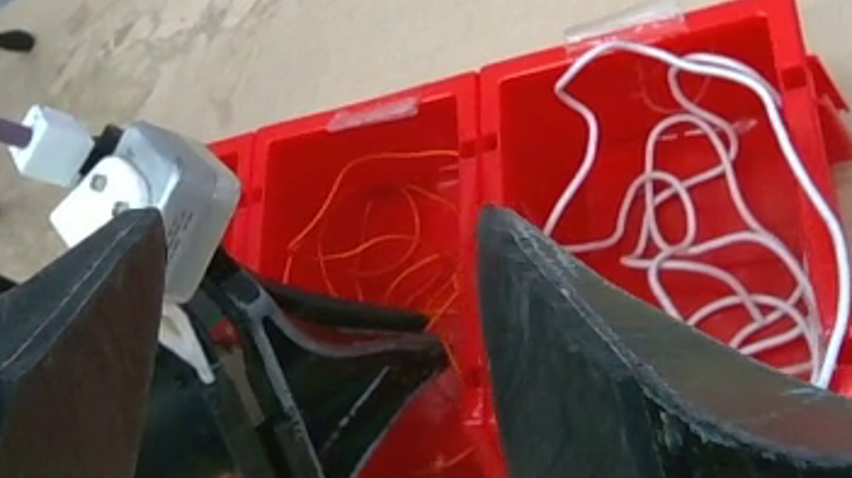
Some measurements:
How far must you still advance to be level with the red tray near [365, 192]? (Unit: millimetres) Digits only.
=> 197
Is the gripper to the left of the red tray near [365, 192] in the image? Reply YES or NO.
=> YES
